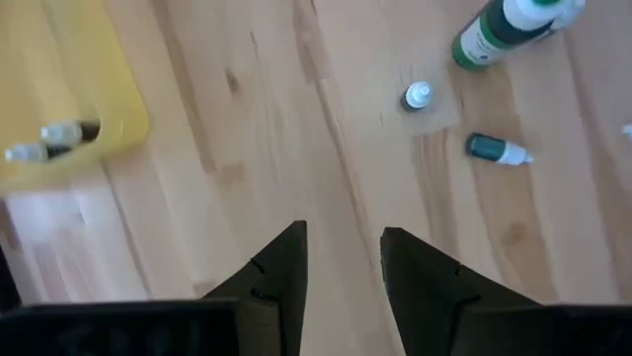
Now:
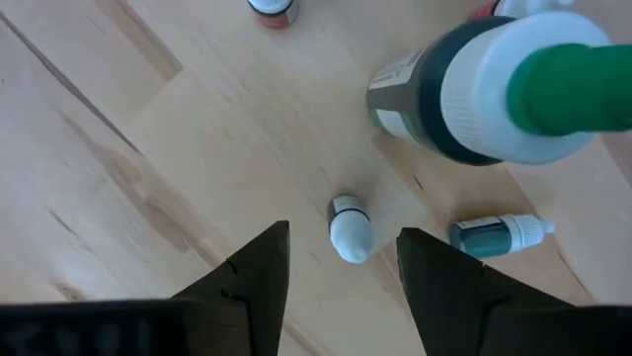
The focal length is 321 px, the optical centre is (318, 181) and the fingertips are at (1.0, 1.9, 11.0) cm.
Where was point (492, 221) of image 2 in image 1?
[497, 137]
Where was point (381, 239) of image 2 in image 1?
[424, 128]
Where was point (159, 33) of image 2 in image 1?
out of view
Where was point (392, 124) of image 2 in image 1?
[468, 42]
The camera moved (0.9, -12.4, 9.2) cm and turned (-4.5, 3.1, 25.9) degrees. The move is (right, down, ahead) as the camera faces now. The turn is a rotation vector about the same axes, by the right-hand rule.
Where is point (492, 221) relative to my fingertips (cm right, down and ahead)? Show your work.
Match in image 1: (497, 137)
Lens distortion: small
Corrected for the turn = (497, 137) rotated by (4.5, -3.1, -25.9) degrees = (437, 43)
Parallax in y = 43 − 221 = -178 px
Pixels from centre = 43 − 181 = -138 px
Depth = (focal length × move down − pixels from centre × move ahead) ÷ parallax = (321 × (-12.4) − (-138) × 9.2) ÷ (-178) = (-3980.4 − (-1269.6)) ÷ (-178) = -2710.8 ÷ (-178) = 15.2 cm
Right of the camera = (x − centre x) × depth ÷ focal length = (492 − 318) × 15.2 ÷ 321 = 8.2 cm
Down from the camera = (y − centre y) × depth ÷ focal length = (221 − 181) × 15.2 ÷ 321 = 1.9 cm
Offset = (right, down, depth) − fingertips = (8.2, 1.9, 15.2) − (1.0, 1.9, 11.0) = (7.2, 0.0, 4.2) cm
Would closing now pinch that exact spot? no
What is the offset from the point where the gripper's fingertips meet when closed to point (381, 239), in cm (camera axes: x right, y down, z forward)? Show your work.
Match in image 1: (424, 128)
Lens distortion: small
Corrected for the turn = (424, 128) rotated by (4.5, -3.1, -25.9) degrees = (368, 66)
Parallax in y = 66 − 239 = -173 px
Pixels from centre = 66 − 181 = -115 px
Depth = (focal length × move down − pixels from centre × move ahead) ÷ parallax = (321 × (-12.4) − (-115) × 9.2) ÷ (-173) = (-3980.4 − (-1058)) ÷ (-173) = -2922.4 ÷ (-173) = 16.9 cm
Right of the camera = (x − centre x) × depth ÷ focal length = (381 − 318) × 16.9 ÷ 321 = 3.3 cm
Down from the camera = (y − centre y) × depth ÷ focal length = (239 − 181) × 16.9 ÷ 321 = 3.1 cm
Offset = (right, down, depth) − fingertips = (3.3, 3.1, 16.9) − (1.0, 1.9, 11.0) = (2.3, 1.2, 5.9) cm
Would closing now pinch that exact spot? no
